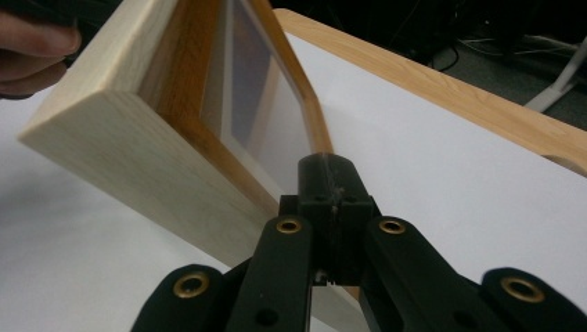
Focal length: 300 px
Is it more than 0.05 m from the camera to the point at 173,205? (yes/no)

yes

